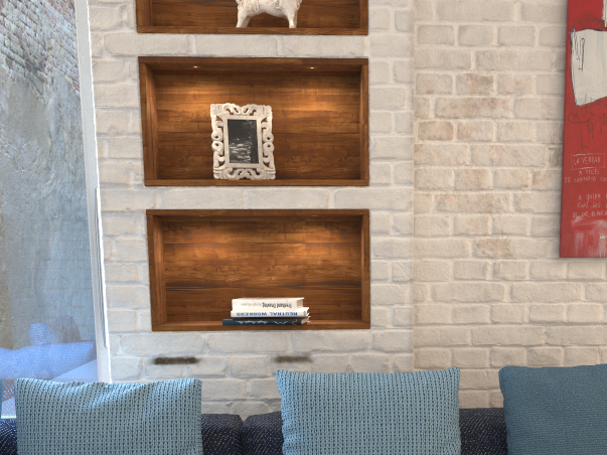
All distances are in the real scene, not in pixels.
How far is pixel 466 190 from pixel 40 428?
1529 mm

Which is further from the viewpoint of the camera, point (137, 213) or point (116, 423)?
point (137, 213)

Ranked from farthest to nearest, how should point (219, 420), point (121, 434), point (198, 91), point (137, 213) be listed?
1. point (198, 91)
2. point (137, 213)
3. point (219, 420)
4. point (121, 434)

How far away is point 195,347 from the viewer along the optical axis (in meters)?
2.78

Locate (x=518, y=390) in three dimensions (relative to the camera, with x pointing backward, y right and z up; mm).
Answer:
(-2397, 603, -446)

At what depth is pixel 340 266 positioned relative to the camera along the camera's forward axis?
2956 millimetres

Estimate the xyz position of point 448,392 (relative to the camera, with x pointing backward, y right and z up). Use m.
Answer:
(-2.40, 0.40, -0.45)

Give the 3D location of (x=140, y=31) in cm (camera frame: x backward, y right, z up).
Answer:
(-281, -47, 56)

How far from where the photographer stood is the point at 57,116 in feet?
10.1

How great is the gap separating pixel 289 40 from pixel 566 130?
93 cm

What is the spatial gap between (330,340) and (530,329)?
2.33ft

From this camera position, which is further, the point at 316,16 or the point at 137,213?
the point at 316,16

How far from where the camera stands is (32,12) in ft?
10.2

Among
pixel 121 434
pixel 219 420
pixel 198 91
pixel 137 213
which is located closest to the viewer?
pixel 121 434

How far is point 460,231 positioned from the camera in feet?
9.70

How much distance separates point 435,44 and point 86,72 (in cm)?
112

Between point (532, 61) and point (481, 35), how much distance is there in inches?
7.2

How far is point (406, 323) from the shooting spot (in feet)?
9.10

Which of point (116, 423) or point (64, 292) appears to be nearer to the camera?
point (116, 423)

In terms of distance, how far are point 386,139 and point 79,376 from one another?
1314 mm

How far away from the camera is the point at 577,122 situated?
2.93 metres

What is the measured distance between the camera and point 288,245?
2.96 metres

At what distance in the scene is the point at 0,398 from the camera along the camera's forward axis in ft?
8.18
